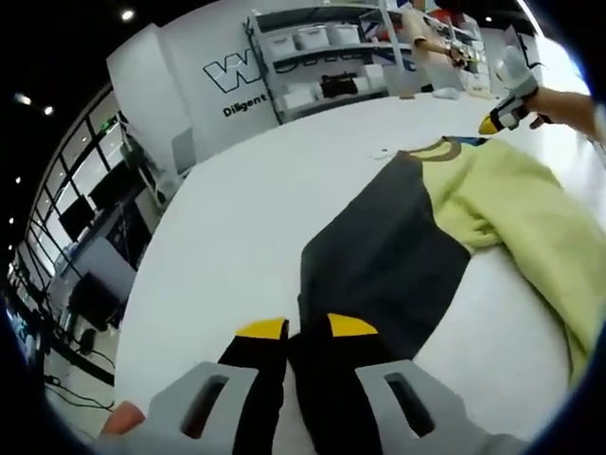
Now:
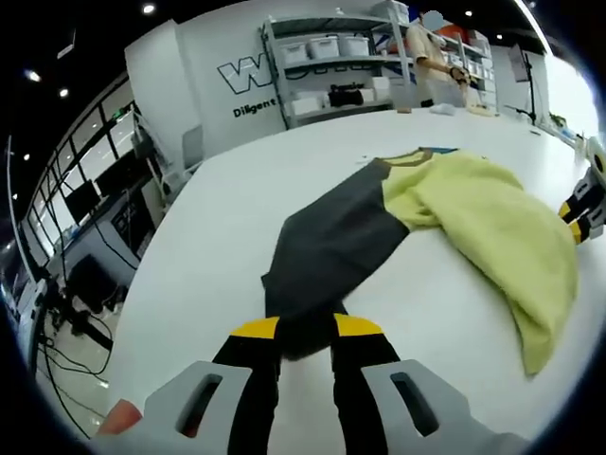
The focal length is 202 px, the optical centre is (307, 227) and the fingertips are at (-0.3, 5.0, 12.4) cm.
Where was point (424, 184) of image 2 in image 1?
[469, 187]
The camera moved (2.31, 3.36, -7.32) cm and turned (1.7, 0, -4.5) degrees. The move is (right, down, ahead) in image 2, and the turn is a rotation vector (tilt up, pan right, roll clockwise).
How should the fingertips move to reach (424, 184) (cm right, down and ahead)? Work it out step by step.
Same point in image 1: (469, 187)
Lens distortion: too large to triangulate
Estimated depth ~ 24.8 cm
Right of the camera ~ 16.8 cm
Down from the camera ~ -6.1 cm
Offset = (right, down, depth) - fingertips = (16.8, -6.1, 24.8) - (-0.3, 5.0, 12.4) = (17.1, -11.1, 12.4) cm
Between the fingers? no
